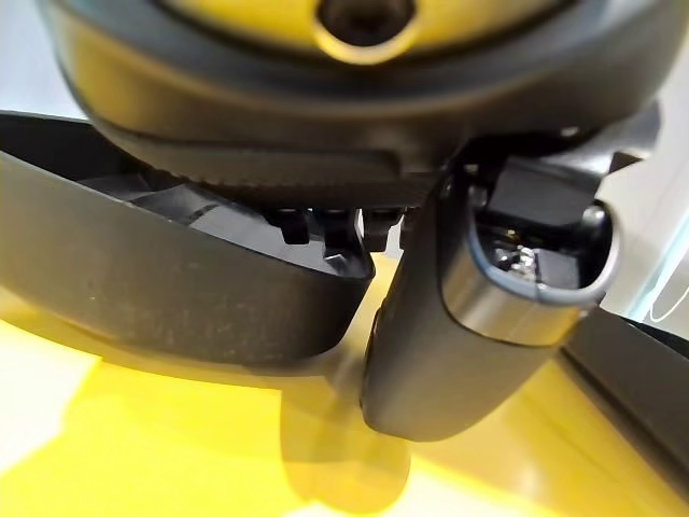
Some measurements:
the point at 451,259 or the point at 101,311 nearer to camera The point at 451,259 sits closer.
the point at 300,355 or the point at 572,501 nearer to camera The point at 572,501 sits closer.
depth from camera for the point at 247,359 Close to 3.7 inches.
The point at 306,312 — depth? About 3.8 inches from the camera.
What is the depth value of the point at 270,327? I'd estimate 3.7 inches.
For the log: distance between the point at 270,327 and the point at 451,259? About 2.3 inches apart.
